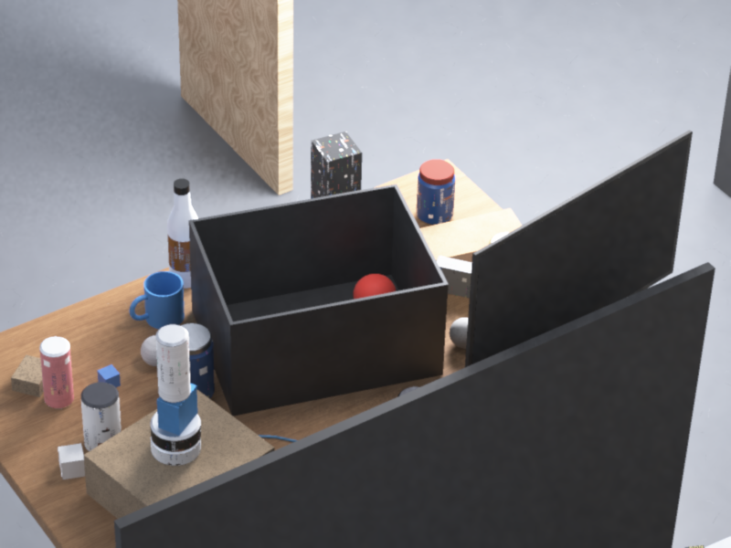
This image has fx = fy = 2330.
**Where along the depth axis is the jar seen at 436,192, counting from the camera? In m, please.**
Approximately 4.55 metres

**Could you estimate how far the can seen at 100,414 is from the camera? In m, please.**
Approximately 4.03 metres

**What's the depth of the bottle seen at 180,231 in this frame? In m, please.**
Approximately 4.36 metres

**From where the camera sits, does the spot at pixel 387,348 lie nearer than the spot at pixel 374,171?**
Yes

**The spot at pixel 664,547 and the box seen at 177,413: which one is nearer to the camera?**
The box seen at 177,413

